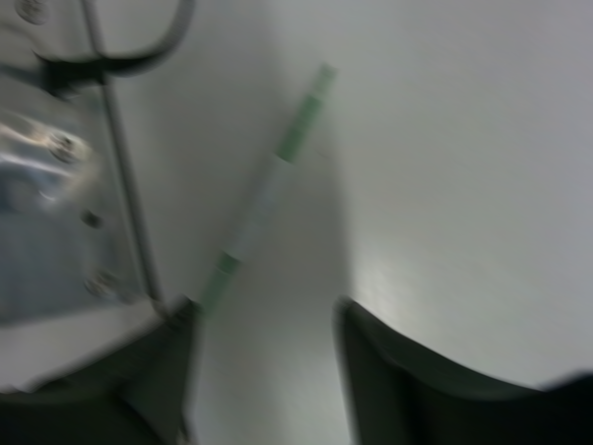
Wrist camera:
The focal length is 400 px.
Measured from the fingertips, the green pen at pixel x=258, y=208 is 5.4cm away.
